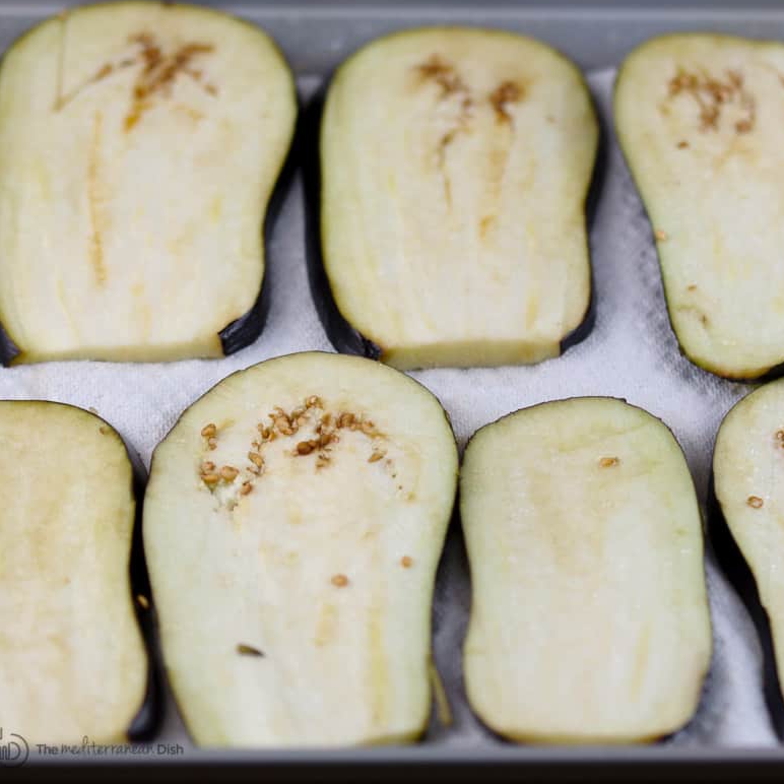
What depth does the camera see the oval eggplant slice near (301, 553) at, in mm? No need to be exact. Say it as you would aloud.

Four hundred fifty-five millimetres

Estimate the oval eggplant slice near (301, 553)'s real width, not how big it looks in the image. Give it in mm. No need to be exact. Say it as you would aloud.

Seventy-nine millimetres

